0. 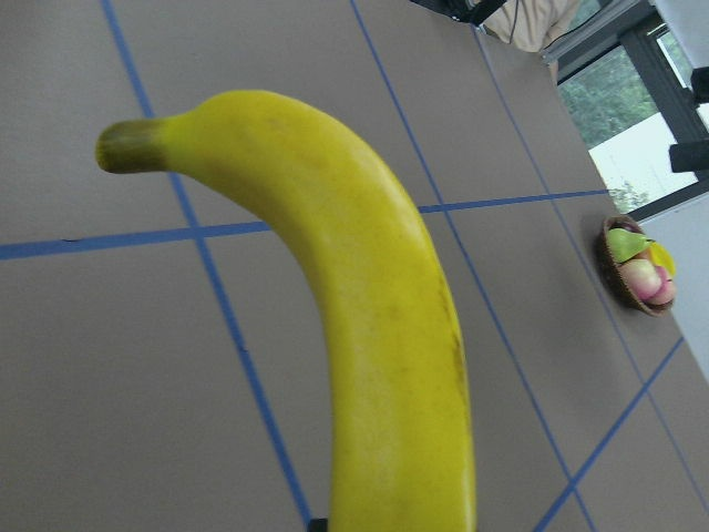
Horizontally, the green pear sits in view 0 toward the right.
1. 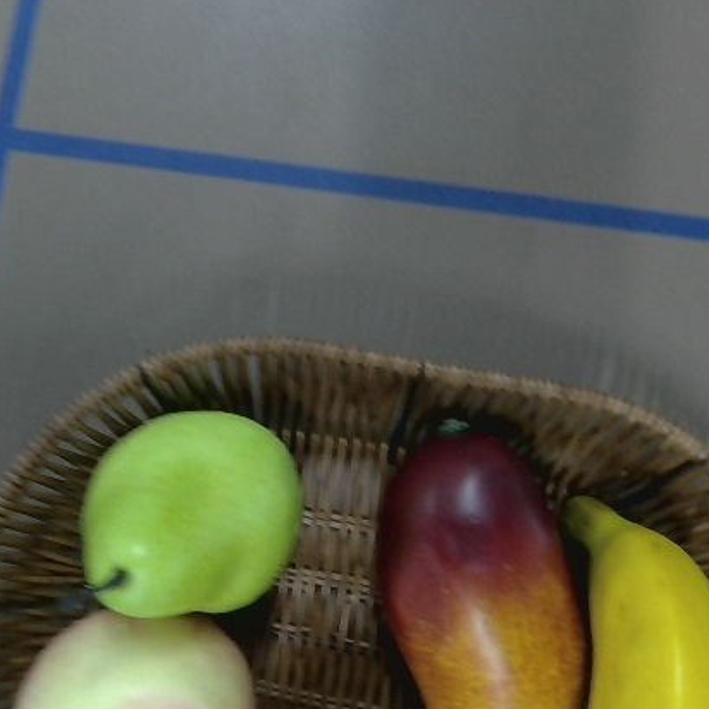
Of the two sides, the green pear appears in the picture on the left.
